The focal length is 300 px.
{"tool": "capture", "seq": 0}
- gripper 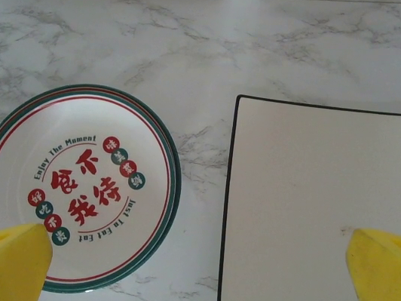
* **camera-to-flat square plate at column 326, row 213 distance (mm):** 308
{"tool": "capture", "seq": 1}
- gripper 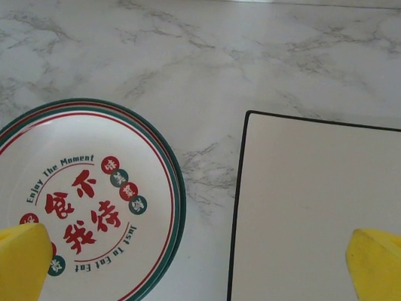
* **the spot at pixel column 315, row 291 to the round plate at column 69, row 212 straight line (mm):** 237
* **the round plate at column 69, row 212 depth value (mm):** 257
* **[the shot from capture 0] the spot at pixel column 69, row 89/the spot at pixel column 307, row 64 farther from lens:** spot at pixel column 307, row 64
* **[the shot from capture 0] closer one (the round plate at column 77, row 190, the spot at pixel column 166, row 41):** round plate at column 77, row 190
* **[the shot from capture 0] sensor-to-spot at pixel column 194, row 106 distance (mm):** 331
